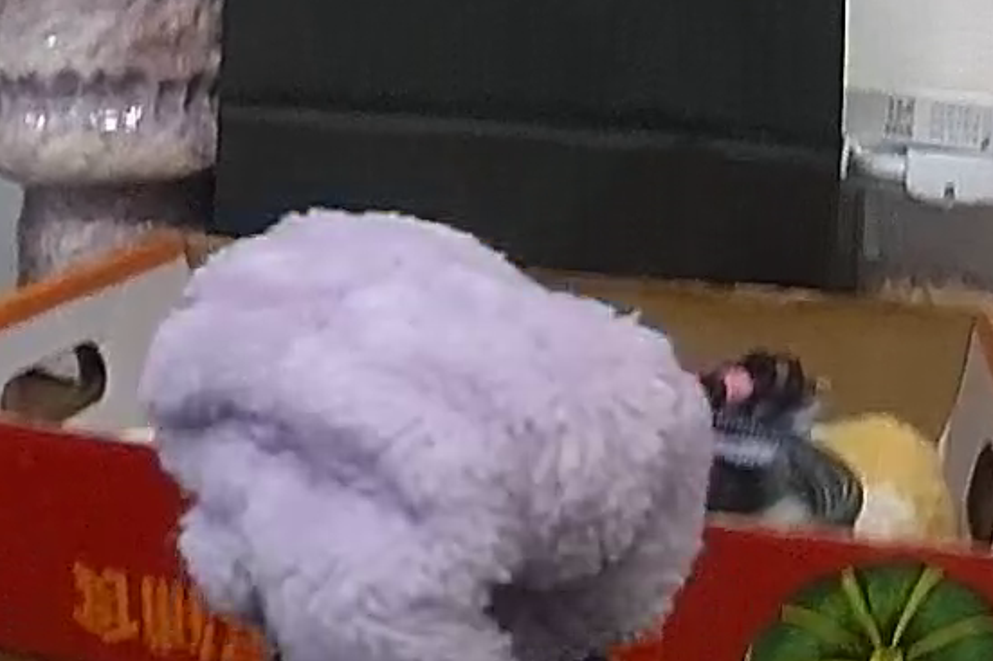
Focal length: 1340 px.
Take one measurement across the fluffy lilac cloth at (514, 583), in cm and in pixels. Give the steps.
Real span ≈ 3.7 cm
Edges: (272, 644), (699, 538)
Span in pixels = sqrt((699 - 272)^2 + (644 - 538)^2) = 440 px
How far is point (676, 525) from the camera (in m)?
0.111
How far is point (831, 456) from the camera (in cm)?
33.3
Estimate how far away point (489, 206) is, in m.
0.522
